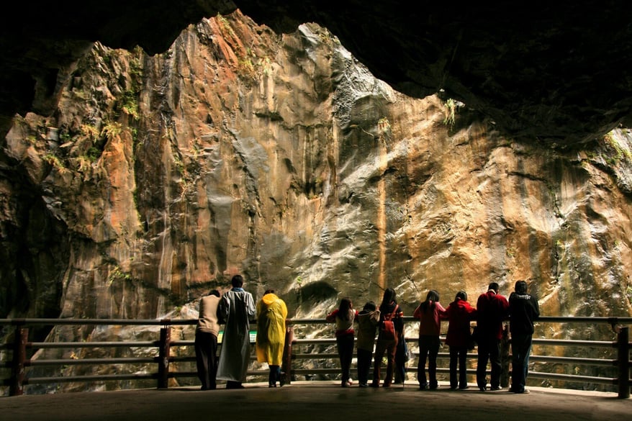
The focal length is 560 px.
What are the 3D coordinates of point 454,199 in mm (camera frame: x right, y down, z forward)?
(4046, -315, 16219)

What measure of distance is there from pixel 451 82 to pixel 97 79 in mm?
13529

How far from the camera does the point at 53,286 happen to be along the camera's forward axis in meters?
17.7

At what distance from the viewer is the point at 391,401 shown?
308 inches

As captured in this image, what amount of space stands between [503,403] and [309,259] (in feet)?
31.1

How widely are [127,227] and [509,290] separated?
36.6 feet

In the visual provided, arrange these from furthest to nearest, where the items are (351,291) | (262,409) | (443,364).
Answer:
(351,291) > (443,364) > (262,409)

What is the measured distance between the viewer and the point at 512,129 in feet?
28.1

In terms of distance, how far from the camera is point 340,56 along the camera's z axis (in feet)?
59.9

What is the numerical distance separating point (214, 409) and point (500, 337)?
4.65m

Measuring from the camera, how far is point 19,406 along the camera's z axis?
740 centimetres

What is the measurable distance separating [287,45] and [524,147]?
8313mm

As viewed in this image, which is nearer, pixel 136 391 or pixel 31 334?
pixel 136 391

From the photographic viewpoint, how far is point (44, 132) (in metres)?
17.4

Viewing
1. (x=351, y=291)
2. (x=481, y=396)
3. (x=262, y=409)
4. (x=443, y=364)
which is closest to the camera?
(x=262, y=409)

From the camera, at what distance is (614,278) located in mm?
14805

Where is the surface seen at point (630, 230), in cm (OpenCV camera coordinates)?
(879, 56, 1553)

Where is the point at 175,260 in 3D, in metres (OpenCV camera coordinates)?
(-4.17, 1.48, 16.53)

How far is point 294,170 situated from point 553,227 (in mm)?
7915

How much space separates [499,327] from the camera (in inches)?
349

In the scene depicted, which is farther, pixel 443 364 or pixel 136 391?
pixel 443 364

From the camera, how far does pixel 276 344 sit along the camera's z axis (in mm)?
9453

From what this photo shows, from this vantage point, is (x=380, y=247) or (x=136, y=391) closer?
(x=136, y=391)
